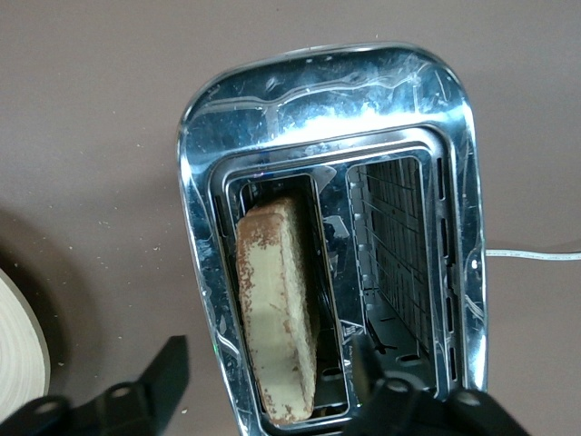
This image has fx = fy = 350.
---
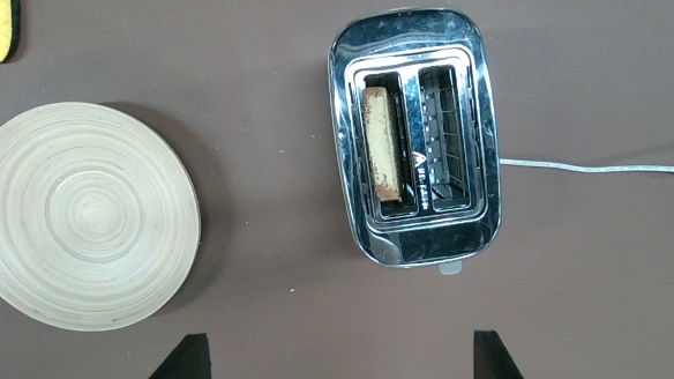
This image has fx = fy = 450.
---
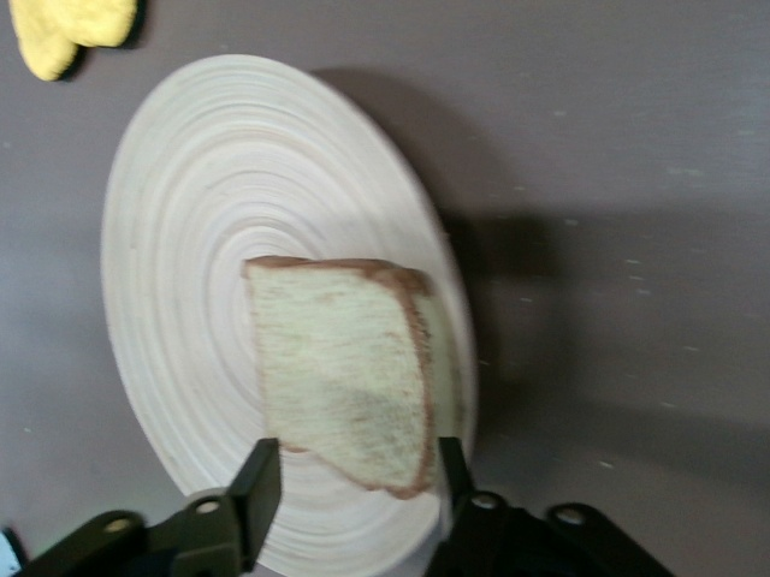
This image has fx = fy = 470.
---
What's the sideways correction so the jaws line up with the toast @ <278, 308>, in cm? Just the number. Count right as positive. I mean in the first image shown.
+0.5
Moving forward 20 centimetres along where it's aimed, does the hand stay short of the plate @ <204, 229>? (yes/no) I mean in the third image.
no
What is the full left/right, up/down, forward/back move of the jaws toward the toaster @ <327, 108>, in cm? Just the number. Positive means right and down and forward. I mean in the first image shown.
[+2.7, -11.0, +1.1]
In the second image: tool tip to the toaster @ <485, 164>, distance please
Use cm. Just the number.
30.7
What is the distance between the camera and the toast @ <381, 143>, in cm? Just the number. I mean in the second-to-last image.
43.6
